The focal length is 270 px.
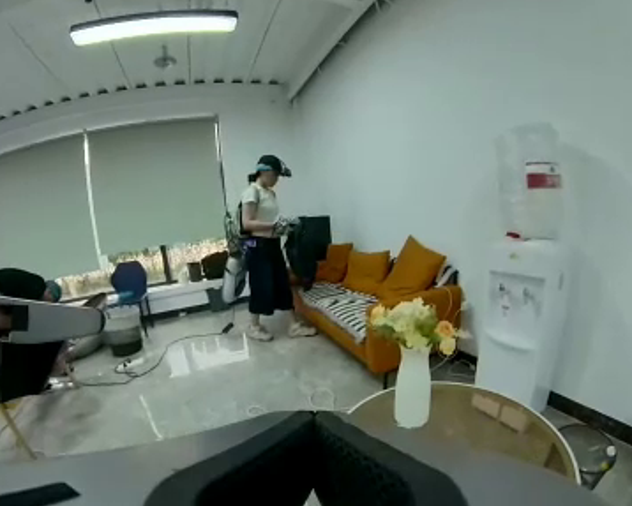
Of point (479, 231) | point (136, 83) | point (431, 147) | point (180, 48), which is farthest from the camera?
point (136, 83)

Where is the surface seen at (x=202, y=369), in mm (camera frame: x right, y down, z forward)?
(-874, 875, 1840)

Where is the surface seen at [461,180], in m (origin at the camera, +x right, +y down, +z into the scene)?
(0.856, -0.442, 1.475)

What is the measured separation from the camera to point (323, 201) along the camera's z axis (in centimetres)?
322.1

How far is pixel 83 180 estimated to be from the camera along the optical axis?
9.328ft

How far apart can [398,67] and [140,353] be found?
3.237 meters

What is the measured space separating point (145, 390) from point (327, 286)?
1.713 m

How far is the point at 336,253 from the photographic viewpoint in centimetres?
277.6

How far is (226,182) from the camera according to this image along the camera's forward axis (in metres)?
3.434

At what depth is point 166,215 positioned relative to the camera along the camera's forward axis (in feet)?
10.786

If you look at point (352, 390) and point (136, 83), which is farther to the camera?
point (136, 83)

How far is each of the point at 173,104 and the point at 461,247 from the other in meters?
3.643

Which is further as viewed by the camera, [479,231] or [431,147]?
[431,147]

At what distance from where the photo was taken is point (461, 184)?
1.475 metres

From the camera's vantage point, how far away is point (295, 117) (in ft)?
11.841

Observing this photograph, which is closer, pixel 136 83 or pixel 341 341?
pixel 341 341

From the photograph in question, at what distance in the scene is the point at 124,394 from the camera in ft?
4.924

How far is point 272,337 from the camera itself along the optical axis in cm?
235.9

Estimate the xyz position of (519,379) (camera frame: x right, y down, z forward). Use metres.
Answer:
(0.883, 0.526, 0.913)

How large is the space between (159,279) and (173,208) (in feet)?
3.166

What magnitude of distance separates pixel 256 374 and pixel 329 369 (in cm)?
51.1

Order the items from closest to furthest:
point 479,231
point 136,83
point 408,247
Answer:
point 479,231, point 408,247, point 136,83

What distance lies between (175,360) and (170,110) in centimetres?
306.0
